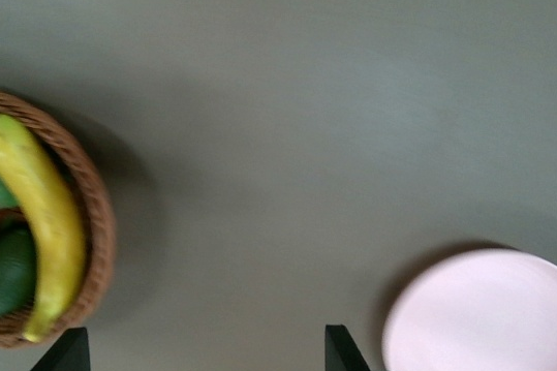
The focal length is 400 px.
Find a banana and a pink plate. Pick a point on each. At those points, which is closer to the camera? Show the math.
Banana: pixel (14, 154), depth ≈ 32.1 cm
Pink plate: pixel (473, 328), depth ≈ 40.3 cm
Compare the depths: 32.1 < 40.3
Closer: banana
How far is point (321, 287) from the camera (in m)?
0.41
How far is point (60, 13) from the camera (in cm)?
36.8
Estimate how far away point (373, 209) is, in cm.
39.1
